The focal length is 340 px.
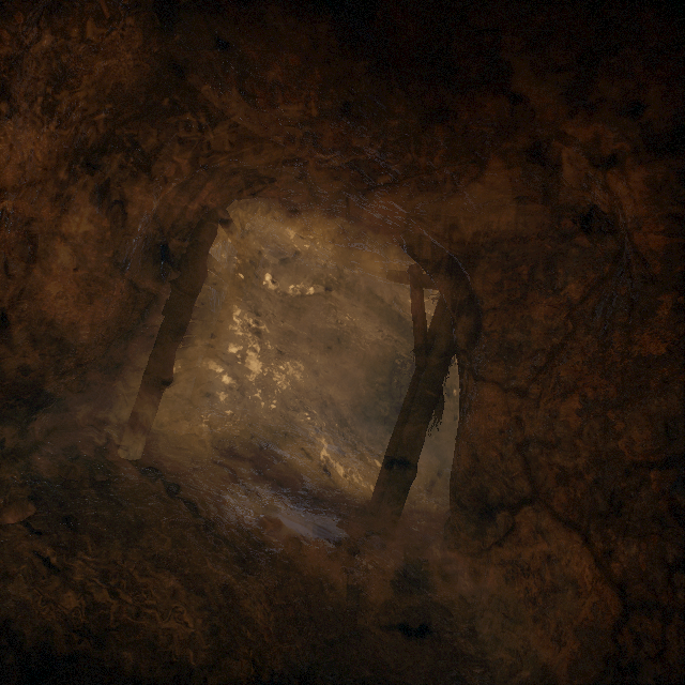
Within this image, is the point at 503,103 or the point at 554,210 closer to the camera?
the point at 503,103

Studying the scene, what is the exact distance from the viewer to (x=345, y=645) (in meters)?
3.03

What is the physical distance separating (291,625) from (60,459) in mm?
3648

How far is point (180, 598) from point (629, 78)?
192 inches

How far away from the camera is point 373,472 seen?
8.08 meters

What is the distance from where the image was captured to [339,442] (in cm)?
965

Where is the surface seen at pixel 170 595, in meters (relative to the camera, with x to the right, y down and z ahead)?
(-1.46, 2.15, 2.91)

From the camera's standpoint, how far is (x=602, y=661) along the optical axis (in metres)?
2.20

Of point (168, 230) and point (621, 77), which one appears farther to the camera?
point (168, 230)

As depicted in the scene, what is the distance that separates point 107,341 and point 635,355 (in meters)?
5.87

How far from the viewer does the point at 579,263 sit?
348 centimetres

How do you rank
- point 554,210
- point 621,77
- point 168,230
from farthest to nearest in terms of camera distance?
1. point 168,230
2. point 554,210
3. point 621,77

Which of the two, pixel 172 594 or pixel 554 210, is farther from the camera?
pixel 554 210

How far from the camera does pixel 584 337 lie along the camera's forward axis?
10.5 feet

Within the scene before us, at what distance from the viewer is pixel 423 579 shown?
4.52 meters

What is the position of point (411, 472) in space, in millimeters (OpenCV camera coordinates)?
(1116, 2102, 5535)

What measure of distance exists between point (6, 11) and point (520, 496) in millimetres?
5516

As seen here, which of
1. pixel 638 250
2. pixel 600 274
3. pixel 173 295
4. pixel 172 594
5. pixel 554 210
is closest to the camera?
pixel 638 250

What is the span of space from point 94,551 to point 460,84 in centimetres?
488

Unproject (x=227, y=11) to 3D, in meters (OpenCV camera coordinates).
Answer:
(-0.83, -2.38, 2.46)

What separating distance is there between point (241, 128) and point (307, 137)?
72 centimetres

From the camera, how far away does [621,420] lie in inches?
106

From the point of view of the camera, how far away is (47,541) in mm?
3107
